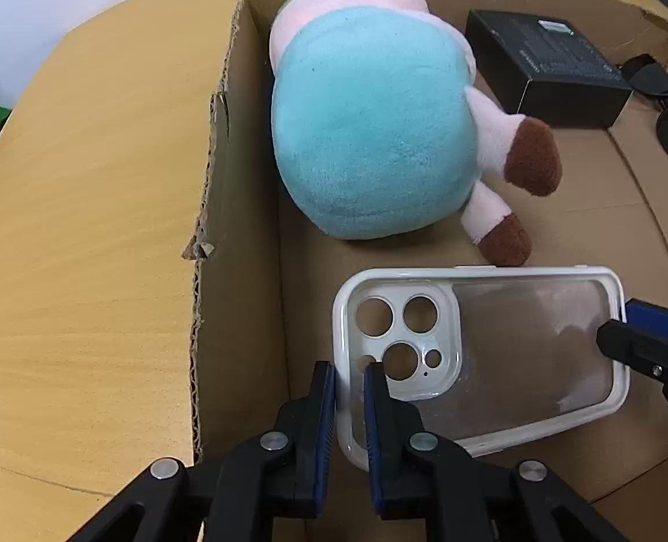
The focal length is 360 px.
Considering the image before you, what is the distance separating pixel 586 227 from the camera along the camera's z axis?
0.177 m

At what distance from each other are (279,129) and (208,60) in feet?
0.800

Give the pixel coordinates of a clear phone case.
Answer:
(480,357)

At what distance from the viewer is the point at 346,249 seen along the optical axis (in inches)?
7.35

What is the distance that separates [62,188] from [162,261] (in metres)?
0.165

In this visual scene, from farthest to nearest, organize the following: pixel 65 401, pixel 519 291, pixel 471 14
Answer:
pixel 471 14 > pixel 65 401 > pixel 519 291

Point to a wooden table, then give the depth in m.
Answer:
(76, 247), 0.220 m

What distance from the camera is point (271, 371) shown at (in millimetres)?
146

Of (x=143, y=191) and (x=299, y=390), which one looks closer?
(x=299, y=390)

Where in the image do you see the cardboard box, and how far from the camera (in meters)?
[226,120], 0.134 meters

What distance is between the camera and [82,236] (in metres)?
0.223

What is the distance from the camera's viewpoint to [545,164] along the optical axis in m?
0.103

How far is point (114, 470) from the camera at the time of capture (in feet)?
0.522

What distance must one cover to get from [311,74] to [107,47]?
48.3cm

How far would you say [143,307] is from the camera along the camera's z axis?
0.195m

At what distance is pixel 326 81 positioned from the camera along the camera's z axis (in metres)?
0.115

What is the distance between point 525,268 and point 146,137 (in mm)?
291

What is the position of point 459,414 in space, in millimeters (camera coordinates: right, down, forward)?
(53, 62, 137)

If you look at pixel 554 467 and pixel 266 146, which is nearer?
pixel 554 467

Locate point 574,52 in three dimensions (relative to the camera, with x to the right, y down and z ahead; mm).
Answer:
(175, -164, 181)
